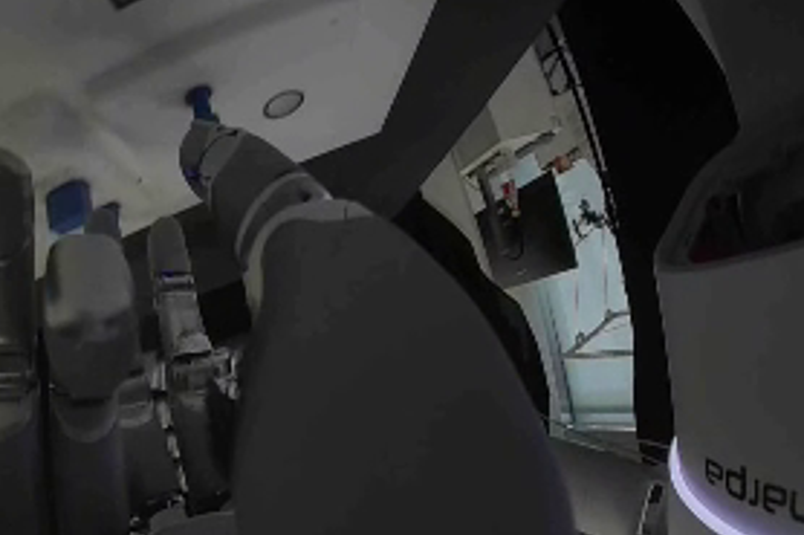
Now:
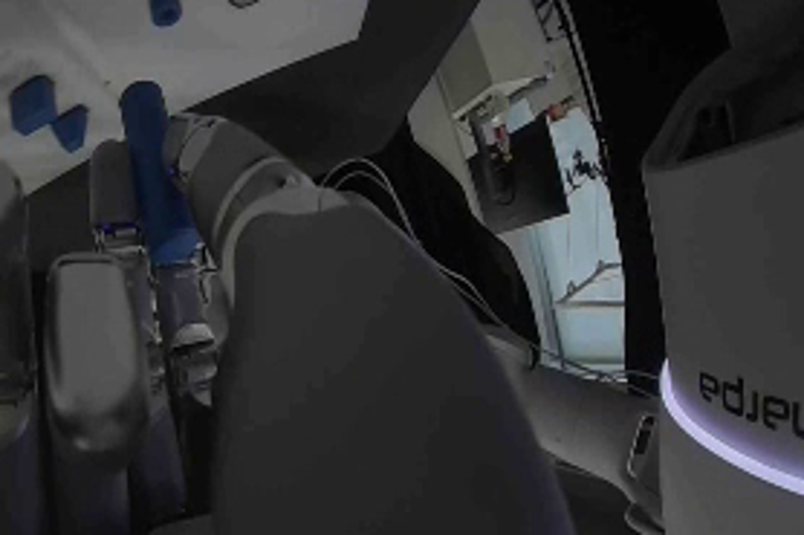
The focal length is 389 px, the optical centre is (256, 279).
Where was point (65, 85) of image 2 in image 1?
[100, 186]
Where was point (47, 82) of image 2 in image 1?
[84, 185]
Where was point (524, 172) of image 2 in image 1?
[533, 227]
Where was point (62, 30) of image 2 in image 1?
[100, 140]
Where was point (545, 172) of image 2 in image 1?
[552, 223]
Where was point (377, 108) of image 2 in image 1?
[391, 187]
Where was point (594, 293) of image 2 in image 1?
[603, 343]
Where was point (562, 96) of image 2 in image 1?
[568, 148]
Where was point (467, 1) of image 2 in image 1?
[485, 92]
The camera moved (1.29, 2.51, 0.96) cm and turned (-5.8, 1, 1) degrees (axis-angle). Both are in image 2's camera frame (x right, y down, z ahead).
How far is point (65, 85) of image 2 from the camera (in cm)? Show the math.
Match in image 1: (100, 186)
Lens distortion: too large to triangulate
Depth: about 19.0 cm
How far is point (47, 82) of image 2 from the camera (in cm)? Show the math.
Match in image 1: (84, 185)
Lens distortion: too large to triangulate
Depth: about 17.5 cm
